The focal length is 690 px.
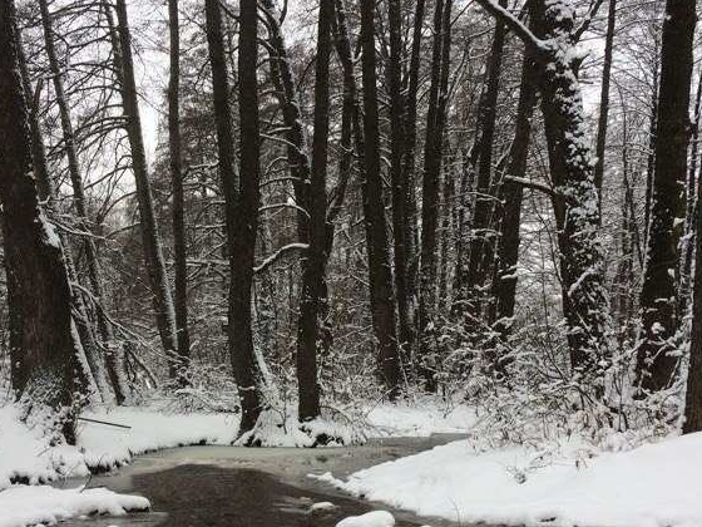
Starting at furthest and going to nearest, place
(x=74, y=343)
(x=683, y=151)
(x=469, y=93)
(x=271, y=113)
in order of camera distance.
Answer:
(x=469, y=93) → (x=271, y=113) → (x=74, y=343) → (x=683, y=151)

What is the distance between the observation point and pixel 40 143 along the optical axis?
12919mm

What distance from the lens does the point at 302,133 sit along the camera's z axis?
16.2 metres

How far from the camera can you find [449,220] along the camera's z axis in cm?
1955

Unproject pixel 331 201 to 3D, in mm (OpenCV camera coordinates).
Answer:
(-517, -1499, 17477)

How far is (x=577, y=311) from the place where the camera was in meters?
7.64

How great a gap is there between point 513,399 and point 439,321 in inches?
333

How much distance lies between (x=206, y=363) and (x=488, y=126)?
8277 millimetres

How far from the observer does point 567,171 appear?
7884mm

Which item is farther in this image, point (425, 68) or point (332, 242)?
point (425, 68)

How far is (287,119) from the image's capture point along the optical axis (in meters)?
15.6

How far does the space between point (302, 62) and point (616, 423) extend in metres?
14.7

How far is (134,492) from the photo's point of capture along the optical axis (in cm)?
680

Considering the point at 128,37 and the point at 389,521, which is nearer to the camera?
the point at 389,521

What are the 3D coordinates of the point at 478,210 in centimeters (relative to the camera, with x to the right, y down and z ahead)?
(304, -124, 1738)

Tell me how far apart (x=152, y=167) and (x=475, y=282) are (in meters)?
10.3

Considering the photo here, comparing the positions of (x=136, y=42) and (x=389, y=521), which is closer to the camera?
(x=389, y=521)

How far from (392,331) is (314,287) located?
4.41m

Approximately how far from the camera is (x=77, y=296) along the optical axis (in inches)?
432

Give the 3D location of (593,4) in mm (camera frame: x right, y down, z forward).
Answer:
(2701, -2877, 8427)

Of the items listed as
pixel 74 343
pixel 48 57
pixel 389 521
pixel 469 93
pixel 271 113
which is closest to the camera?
pixel 389 521

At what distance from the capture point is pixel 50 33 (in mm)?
14020

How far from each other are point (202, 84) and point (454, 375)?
1039 centimetres
